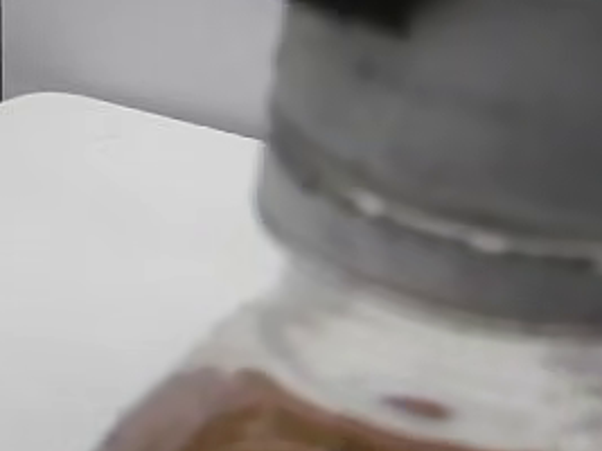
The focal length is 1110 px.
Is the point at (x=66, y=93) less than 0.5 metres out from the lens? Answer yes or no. no
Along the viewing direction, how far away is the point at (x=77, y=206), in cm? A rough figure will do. 55 centimetres
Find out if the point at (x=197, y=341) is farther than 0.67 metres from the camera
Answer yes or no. no
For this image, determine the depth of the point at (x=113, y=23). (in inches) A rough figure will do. 28 inches
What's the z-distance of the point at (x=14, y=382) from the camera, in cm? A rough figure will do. 40 centimetres
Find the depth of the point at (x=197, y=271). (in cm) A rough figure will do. 49 centimetres
